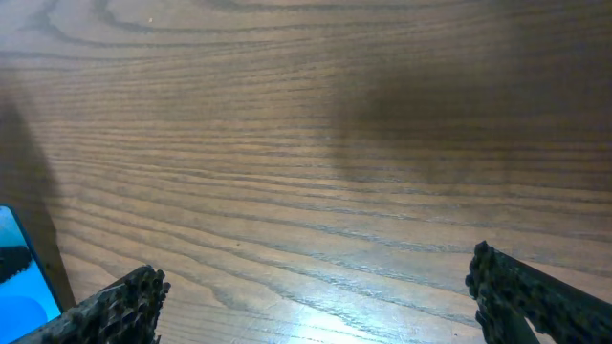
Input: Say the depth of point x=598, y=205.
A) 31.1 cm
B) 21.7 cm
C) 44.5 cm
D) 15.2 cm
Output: D) 15.2 cm
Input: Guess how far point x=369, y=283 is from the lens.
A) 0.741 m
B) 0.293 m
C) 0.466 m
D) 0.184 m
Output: D) 0.184 m
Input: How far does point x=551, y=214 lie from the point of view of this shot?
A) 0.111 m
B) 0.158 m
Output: B) 0.158 m
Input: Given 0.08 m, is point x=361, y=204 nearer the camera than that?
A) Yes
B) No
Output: B) No
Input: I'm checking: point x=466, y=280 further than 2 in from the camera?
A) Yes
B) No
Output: A) Yes
